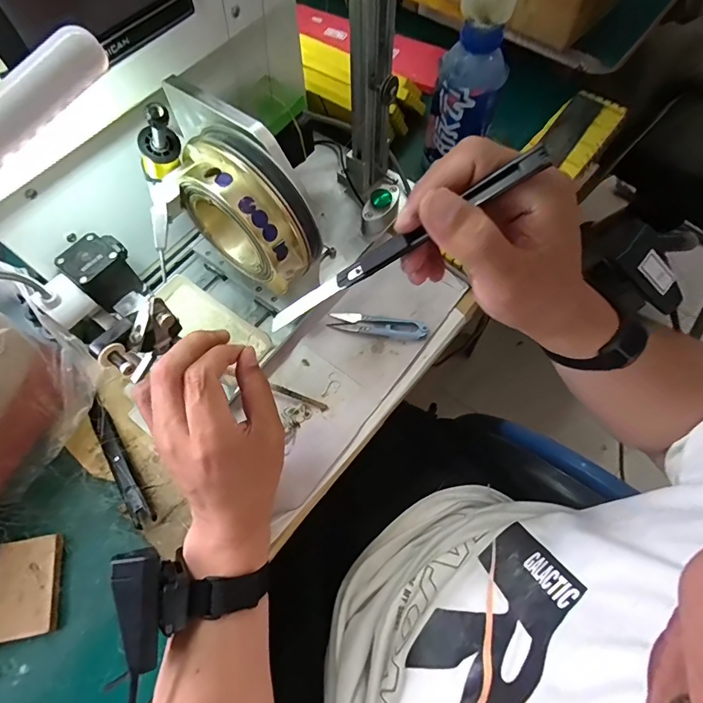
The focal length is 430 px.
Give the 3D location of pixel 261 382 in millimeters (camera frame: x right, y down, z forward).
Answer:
(-67, 23, 319)

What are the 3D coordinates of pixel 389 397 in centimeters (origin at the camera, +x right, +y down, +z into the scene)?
(3.8, 4.6, 42.6)

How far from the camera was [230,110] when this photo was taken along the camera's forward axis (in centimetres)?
28.6

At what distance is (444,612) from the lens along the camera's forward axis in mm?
367

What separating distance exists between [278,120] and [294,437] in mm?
296

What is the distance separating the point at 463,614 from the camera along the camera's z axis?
35.8 cm

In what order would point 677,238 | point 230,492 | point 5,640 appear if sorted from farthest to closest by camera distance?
point 677,238, point 5,640, point 230,492

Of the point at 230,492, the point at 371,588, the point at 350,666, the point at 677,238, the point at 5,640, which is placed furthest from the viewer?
the point at 677,238

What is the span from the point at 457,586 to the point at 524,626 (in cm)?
7.6

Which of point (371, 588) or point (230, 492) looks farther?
point (371, 588)

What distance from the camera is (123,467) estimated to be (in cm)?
38.6

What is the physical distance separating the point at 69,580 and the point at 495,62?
61.0 cm

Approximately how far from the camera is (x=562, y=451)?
53.1 centimetres

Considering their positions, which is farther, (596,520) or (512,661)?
(596,520)

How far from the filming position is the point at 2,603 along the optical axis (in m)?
0.341

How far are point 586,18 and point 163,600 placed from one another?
0.730m

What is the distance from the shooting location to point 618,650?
0.232 metres

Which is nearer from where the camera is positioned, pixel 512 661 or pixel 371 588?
pixel 512 661

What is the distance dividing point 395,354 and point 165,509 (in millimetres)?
257

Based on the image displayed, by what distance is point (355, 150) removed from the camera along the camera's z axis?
1.512ft

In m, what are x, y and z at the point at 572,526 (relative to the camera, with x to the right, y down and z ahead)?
(0.180, 0.143, 0.351)

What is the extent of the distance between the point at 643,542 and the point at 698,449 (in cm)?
10.0

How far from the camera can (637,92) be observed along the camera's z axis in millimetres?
702
